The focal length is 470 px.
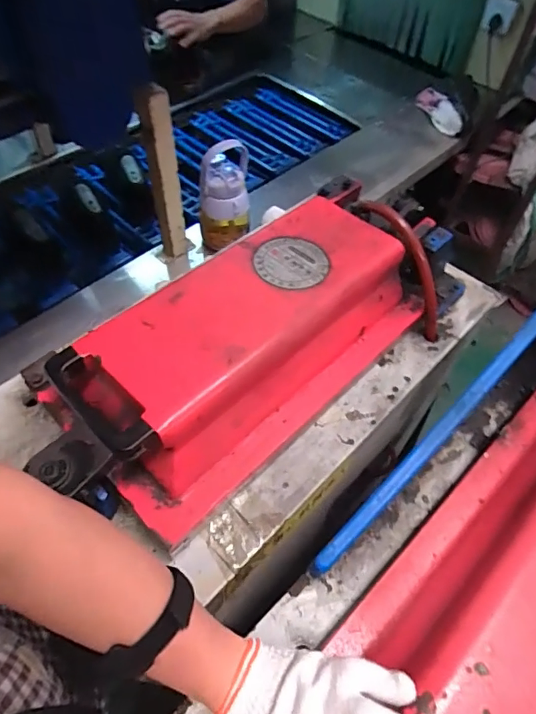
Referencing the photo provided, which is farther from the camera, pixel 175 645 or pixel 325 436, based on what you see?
pixel 325 436

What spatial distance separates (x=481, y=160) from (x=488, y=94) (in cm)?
19.5

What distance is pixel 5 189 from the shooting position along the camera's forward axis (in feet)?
3.720

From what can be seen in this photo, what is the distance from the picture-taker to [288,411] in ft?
1.903

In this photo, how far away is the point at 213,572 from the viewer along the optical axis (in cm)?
51.0

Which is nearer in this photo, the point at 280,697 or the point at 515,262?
the point at 280,697

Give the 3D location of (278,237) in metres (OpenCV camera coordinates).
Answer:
(0.015, -0.162, 0.631)

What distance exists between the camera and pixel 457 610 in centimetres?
39.3

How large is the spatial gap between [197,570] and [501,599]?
0.977ft

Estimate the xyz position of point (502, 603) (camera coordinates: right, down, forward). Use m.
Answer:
(0.193, 0.203, 0.385)

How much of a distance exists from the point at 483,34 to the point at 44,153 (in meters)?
1.375

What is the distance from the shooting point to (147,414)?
1.531 feet

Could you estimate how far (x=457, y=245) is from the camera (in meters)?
1.658

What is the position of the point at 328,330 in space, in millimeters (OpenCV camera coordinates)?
(77, -34, 594)

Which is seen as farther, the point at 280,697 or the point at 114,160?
the point at 114,160

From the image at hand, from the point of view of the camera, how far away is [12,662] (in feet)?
1.273

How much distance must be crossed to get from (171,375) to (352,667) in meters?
0.305

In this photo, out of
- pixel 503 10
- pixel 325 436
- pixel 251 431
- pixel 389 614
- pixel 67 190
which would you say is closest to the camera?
pixel 389 614

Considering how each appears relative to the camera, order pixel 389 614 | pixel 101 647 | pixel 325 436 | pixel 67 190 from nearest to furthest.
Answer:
1. pixel 101 647
2. pixel 389 614
3. pixel 325 436
4. pixel 67 190

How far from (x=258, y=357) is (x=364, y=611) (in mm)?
276

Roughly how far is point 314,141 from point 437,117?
0.370 m

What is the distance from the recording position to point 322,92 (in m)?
1.465

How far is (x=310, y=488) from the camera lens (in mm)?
570
